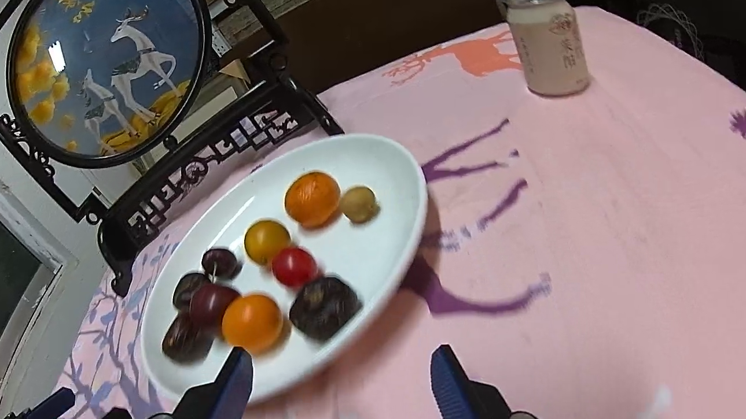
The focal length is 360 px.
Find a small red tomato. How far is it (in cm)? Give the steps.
Location: (294, 265)
Edges: (276, 279), (311, 254)
Span in pixels = sqrt((311 - 276)**2 + (279 - 254)**2) = 43 px
True span ~ 2.8 cm
Distance = focal length * true span / span in pixels = 360 * 2.8 / 43 = 23.4 cm
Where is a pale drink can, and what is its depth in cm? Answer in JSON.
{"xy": [549, 44], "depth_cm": 21.5}
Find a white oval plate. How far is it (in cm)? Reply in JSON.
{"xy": [384, 162], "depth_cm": 26.6}
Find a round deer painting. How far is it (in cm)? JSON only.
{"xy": [109, 58], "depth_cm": 32.3}
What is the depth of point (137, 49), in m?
0.331
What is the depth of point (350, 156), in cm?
30.2
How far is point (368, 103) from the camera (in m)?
0.417
